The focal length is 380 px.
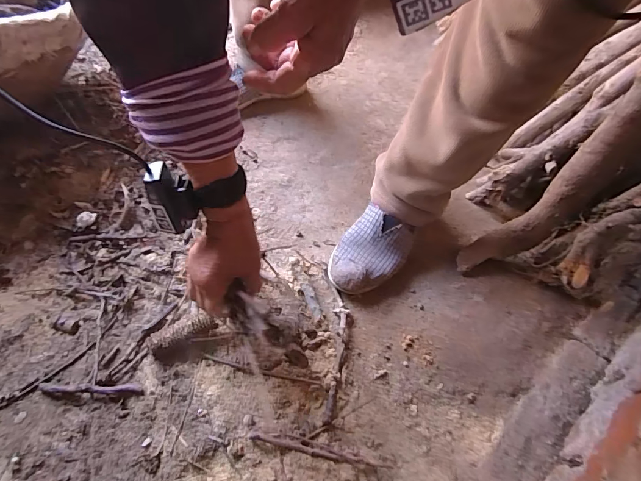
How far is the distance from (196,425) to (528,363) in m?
0.408

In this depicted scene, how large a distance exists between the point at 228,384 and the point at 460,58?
0.434 m

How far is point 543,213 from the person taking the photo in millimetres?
539

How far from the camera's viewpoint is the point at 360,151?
0.707 m

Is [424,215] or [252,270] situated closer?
[252,270]

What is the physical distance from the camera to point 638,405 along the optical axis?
355mm

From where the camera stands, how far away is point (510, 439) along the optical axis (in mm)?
425

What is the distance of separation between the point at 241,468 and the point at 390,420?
17.1 cm

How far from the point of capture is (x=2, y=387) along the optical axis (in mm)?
411

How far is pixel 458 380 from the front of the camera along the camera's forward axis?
1.550 ft

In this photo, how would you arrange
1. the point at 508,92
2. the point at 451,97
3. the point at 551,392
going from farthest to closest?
the point at 551,392 > the point at 451,97 > the point at 508,92

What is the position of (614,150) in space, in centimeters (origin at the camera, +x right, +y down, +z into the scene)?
(37.0, -11.4, 49.7)

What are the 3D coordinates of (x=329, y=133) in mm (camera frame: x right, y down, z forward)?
(15, -200, 723)

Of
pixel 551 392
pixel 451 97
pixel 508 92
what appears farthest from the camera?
pixel 551 392

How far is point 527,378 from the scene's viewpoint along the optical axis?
0.476 metres

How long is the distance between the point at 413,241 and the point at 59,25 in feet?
1.885

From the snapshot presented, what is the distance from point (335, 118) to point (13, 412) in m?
0.660

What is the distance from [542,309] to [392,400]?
26.2cm

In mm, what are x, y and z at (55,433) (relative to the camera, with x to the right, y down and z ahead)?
(-280, 204, 391)

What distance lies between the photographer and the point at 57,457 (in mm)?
379

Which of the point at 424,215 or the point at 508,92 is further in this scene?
the point at 424,215

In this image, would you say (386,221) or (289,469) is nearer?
(289,469)

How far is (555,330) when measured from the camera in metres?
0.525
